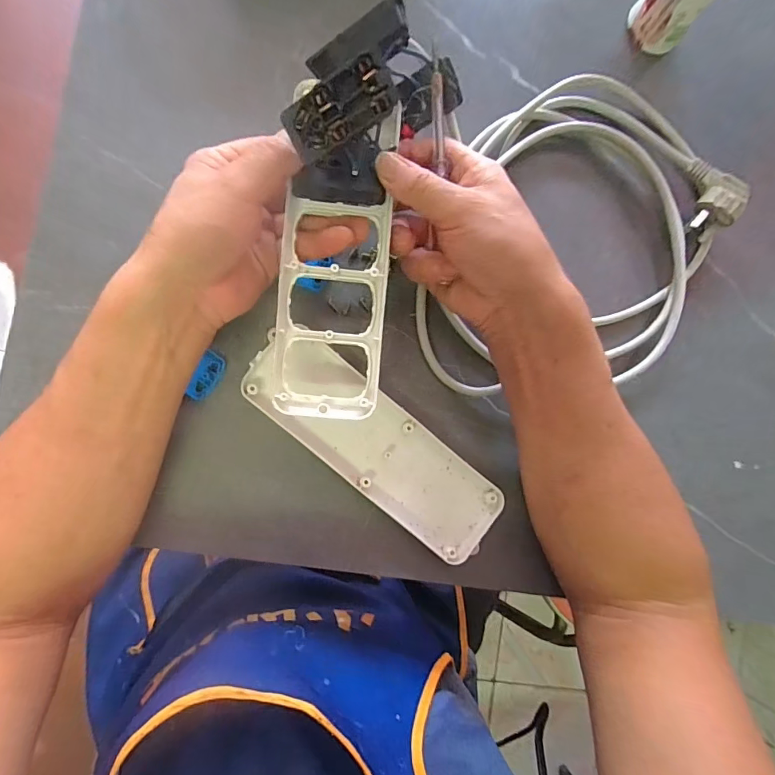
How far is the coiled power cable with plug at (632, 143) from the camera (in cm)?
34.2
